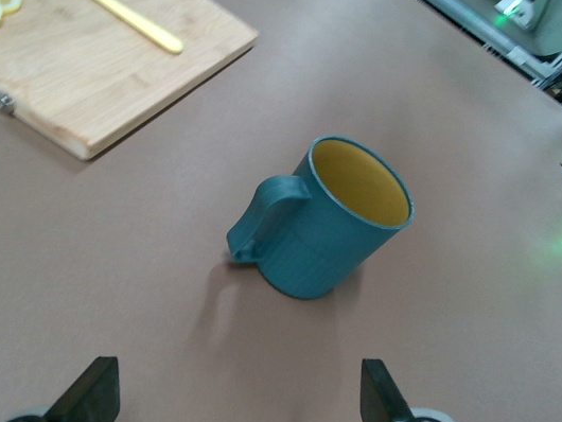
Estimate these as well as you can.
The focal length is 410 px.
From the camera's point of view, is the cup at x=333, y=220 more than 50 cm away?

No.

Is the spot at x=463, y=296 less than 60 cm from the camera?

Yes.

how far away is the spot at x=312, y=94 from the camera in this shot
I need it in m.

About 0.534 m.

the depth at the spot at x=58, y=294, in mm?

About 224 mm.

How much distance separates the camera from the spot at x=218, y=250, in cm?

About 29.9 cm.

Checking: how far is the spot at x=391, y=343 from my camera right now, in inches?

About 12.7 in.

